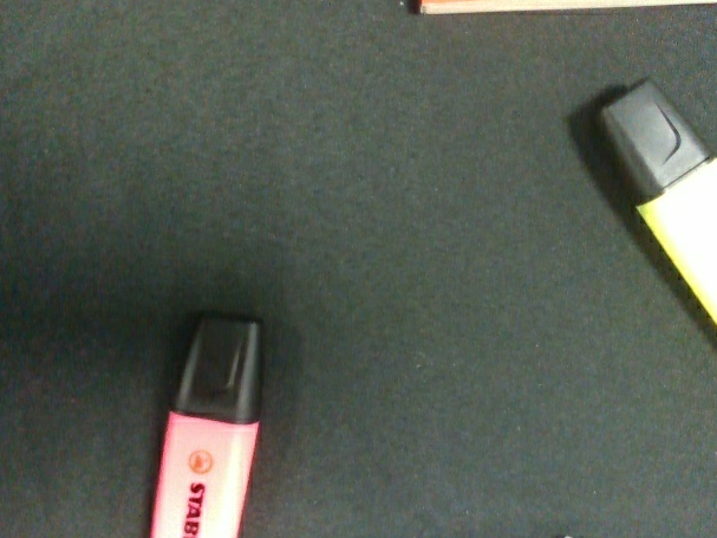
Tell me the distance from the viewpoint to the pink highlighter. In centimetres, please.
21.3
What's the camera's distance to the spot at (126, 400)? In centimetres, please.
23.0
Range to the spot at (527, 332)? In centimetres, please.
22.7
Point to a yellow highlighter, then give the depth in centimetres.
(685, 213), 21.2 centimetres
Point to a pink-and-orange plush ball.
Not in the image
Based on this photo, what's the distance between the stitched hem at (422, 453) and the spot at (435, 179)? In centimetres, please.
Not in frame
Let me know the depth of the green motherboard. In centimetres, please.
No green motherboard in this image
